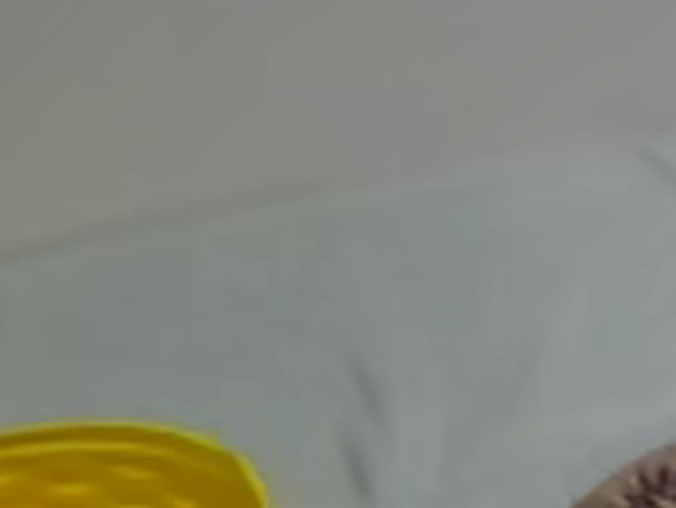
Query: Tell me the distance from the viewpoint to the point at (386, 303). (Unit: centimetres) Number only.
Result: 62.5
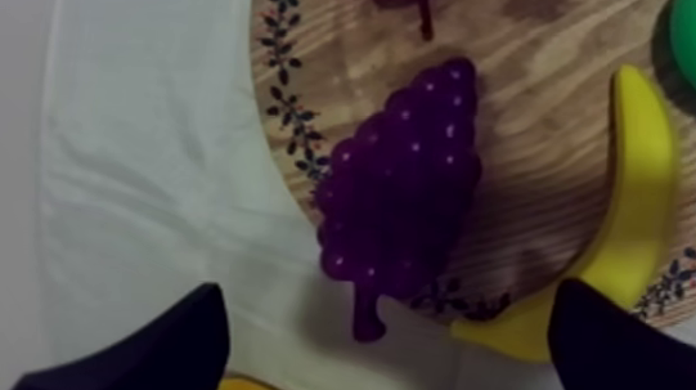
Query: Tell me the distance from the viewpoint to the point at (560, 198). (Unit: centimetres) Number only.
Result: 23.5
